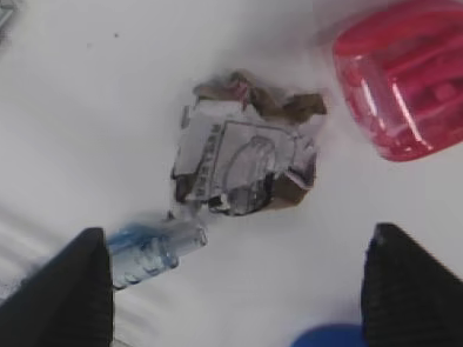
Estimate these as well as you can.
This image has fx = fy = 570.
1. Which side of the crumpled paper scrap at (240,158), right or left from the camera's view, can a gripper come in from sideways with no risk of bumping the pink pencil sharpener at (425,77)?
left
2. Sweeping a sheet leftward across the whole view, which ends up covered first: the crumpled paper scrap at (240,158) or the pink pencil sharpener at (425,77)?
the pink pencil sharpener
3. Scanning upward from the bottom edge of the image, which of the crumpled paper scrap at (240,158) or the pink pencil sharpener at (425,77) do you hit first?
the crumpled paper scrap
